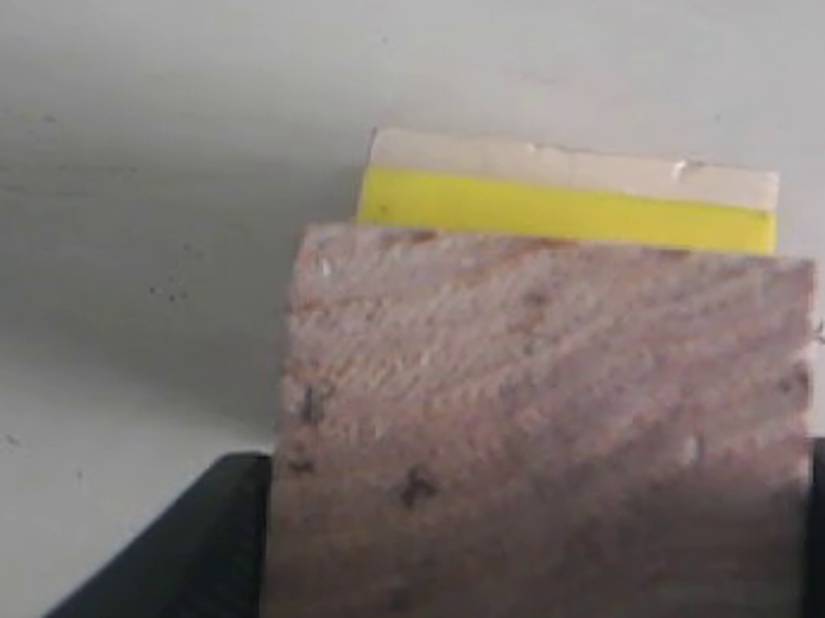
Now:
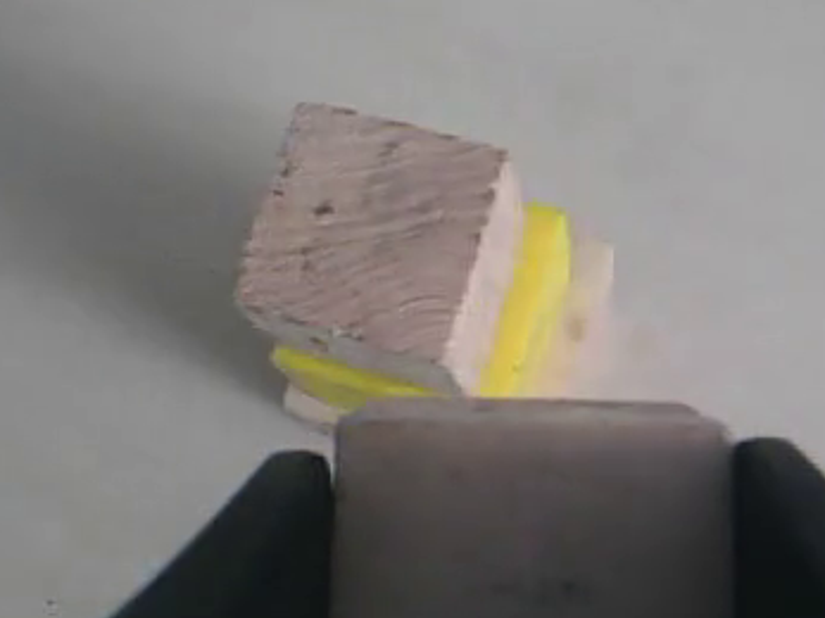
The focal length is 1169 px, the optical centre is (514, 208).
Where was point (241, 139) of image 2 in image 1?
[132, 105]
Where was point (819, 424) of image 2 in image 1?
out of view
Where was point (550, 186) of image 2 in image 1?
[597, 52]
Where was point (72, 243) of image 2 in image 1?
out of view
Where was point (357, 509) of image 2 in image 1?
moved
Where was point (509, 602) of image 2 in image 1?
on the gripper
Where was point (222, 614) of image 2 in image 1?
on the gripper
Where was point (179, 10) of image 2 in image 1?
out of view
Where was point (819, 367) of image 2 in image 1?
out of view
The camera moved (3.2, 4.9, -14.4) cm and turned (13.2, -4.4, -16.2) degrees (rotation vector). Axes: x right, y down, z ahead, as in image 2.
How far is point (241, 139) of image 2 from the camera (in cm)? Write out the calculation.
In image 1: (132, 105)
Lens distortion: small
Corrected for the turn = (132, 105) rotated by (-13.2, 4.4, 16.2) degrees = (235, 283)
Shift in y = 283 - 139 = 144 px
Pixels from centre = 283 - 208 = 75 px
Depth = (focal length · move down - pixels from centre · move ahead) / shift = (1169 · 4.9 - 75 · (-14.4)) / 144 = (5728.1 - (-1080)) / 144 = 6808.1 / 144 = 47.3 cm
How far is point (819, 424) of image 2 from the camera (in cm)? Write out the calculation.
In image 1: out of view, so can't triangulate
Estimated depth ≈ 41.5 cm
